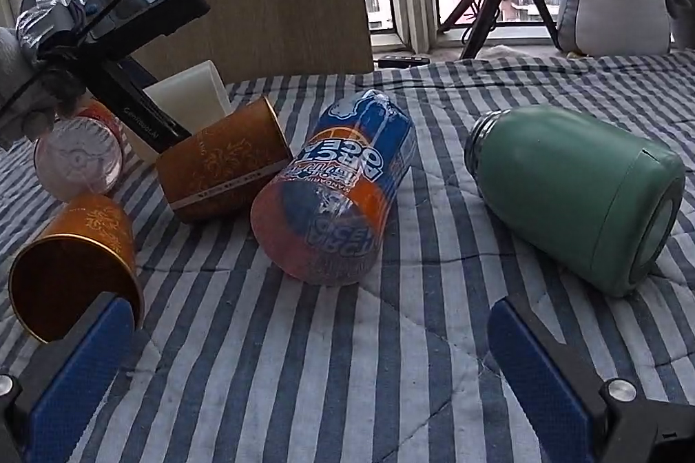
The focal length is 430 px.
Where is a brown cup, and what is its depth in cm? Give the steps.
Location: (212, 172)
Edges: (168, 200), (283, 134)
Size in the image = sqrt((283 - 168)^2 + (200 - 134)^2) = 133 px
Physical size: about 8.3 cm
Distance from the camera = focal length * physical size / size in the image = 430 * 8.3 / 133 = 26.8 cm
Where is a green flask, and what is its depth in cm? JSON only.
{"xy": [591, 191], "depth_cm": 15.3}
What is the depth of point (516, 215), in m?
0.199
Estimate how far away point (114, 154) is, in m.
0.344
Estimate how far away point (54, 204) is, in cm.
34.9
